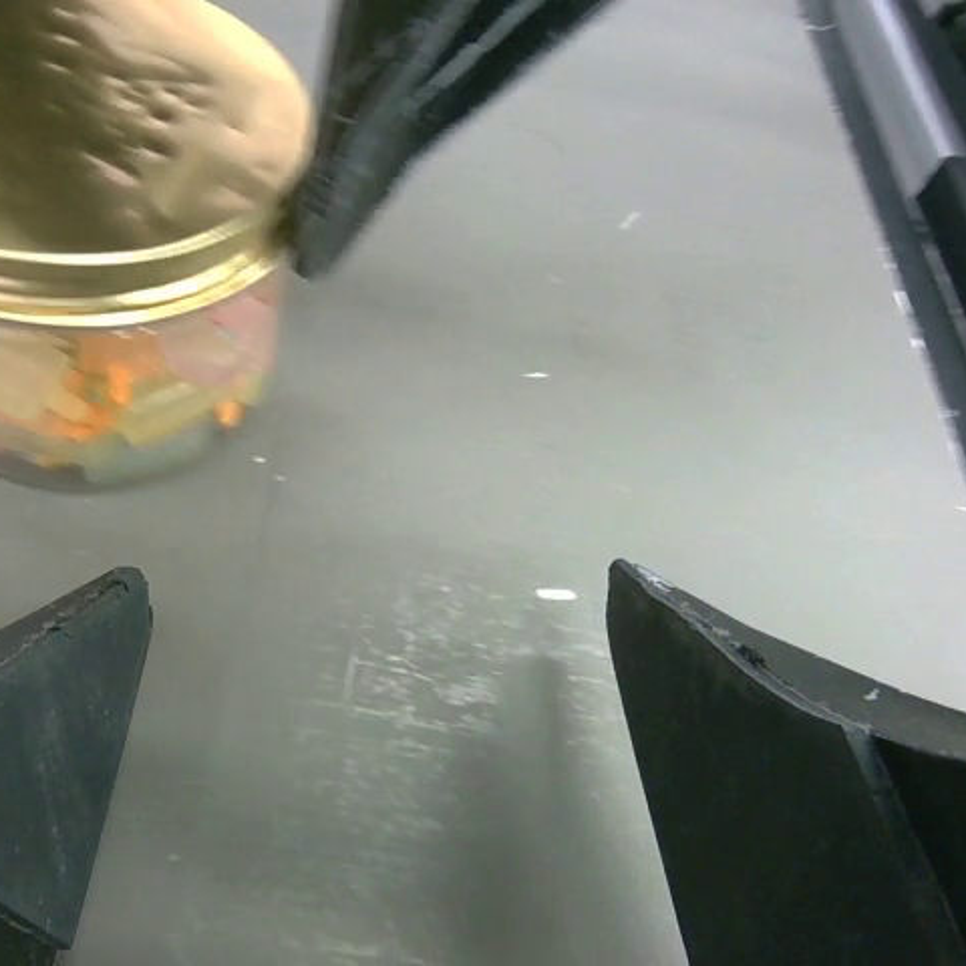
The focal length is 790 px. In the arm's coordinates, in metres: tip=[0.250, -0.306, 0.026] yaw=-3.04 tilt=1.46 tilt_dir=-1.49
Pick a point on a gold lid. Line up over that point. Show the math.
Gold lid: pixel (29, 159)
Spot straight below the gripper: (364, 616)
Error right in the image ≈ -0.061 m
Error up in the image ≈ 0.041 m
Image right, in the arm's axes = (cos(yaw), sin(yaw)) = (cos(-3.04), sin(-3.04)) = (-0.995, -0.101)
Image up, in the arm's axes = (-sin(yaw), cos(yaw)) = (0.101, -0.995)
Move = error right × image right + error up × image up = -0.061 × (-0.995, -0.101) + 0.041 × (0.101, -0.995) = (0.065, -0.035) m
New position = tip + move = (0.250, -0.306) + (0.065, -0.035) = (0.315, -0.341) m
Distance to move = √(0.065² + (-0.035)²) = 0.074 m
Lined up to begin with (within 0.02 m)? 0.074 ≥ 0.02, so no
